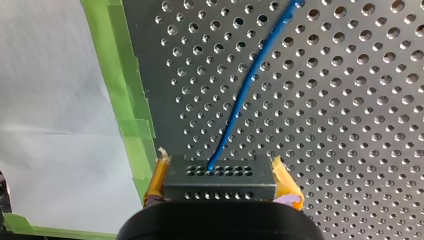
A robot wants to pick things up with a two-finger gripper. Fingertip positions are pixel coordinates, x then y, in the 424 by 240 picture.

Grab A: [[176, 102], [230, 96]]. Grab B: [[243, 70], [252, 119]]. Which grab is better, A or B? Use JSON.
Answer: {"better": "B", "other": "finger_hits_object"}

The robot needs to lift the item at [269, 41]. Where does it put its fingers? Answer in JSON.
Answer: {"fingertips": [[228, 79], [260, 97]]}

